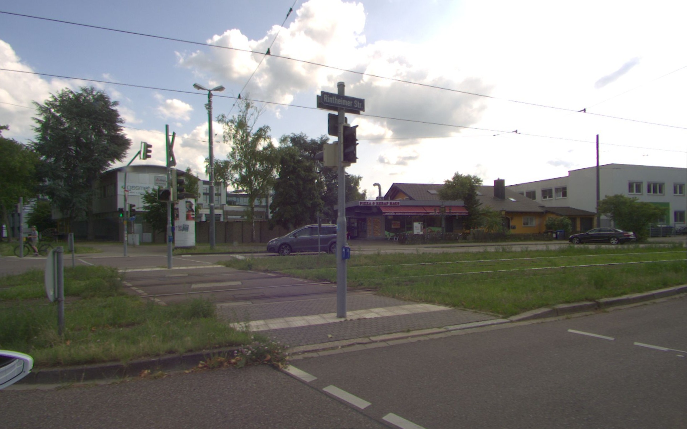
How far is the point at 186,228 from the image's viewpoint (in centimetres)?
2640

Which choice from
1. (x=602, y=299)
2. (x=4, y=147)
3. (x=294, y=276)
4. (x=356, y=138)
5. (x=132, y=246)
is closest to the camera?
(x=356, y=138)

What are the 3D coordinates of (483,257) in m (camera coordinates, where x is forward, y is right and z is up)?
(16.42, 6.54, -1.66)

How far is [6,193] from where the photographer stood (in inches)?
1342

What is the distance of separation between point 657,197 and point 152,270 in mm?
61974

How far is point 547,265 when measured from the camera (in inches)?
533

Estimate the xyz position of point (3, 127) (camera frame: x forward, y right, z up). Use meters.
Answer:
(35.37, -34.33, 9.04)

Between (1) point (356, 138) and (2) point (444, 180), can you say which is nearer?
(1) point (356, 138)

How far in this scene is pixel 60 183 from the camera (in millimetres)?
40483

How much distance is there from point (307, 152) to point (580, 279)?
54677mm

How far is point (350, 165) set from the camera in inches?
215

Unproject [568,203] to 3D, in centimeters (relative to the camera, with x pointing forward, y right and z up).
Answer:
(5214, 3335, 248)

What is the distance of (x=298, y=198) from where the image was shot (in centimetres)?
3083

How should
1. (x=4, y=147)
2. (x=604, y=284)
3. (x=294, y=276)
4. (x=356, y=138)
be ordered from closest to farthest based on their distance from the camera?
(x=356, y=138), (x=604, y=284), (x=294, y=276), (x=4, y=147)

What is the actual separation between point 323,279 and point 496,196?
43935mm

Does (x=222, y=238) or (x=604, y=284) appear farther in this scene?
(x=222, y=238)

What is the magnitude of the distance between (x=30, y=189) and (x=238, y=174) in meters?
22.9

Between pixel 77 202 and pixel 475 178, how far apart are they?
45.0 m

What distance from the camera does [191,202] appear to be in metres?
26.7

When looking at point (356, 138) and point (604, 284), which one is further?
point (604, 284)

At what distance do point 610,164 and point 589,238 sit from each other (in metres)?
21.8

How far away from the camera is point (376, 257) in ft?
48.7

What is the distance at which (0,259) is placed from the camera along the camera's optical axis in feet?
60.3
